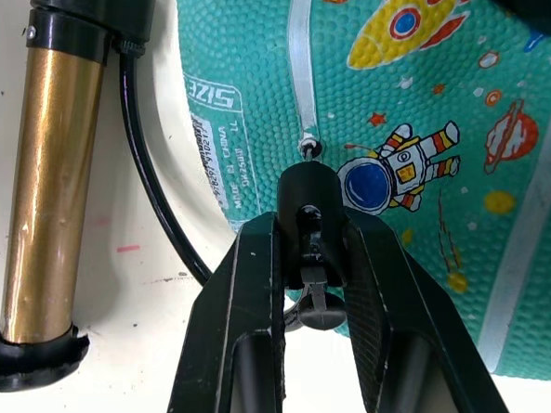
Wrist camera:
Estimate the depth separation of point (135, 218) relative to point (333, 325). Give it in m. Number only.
0.088
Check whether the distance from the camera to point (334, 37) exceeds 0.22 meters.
No.
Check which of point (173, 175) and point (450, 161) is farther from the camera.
point (173, 175)
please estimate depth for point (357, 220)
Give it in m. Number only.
0.091
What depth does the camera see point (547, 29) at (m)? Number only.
0.080
